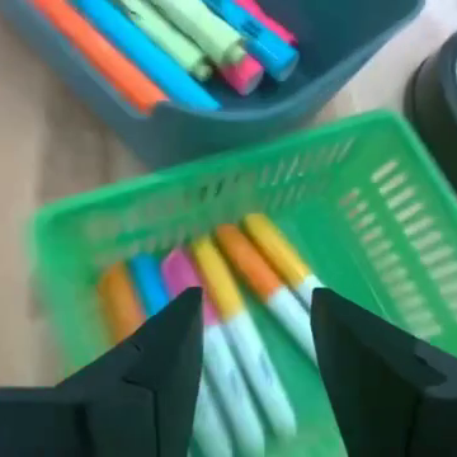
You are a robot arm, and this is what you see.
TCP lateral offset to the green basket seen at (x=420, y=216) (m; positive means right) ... +0.076
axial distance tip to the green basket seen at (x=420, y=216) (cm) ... 7.2
